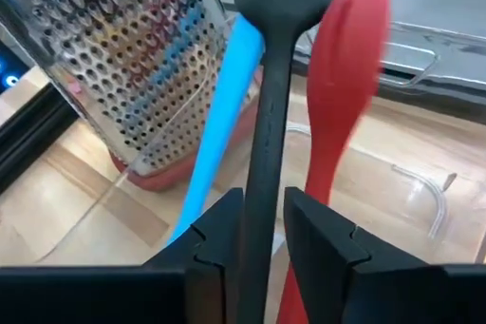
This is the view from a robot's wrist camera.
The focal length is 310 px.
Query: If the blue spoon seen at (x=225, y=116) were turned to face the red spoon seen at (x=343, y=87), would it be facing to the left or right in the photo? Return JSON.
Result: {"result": "right"}
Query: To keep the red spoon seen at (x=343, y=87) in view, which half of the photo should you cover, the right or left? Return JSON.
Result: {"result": "left"}
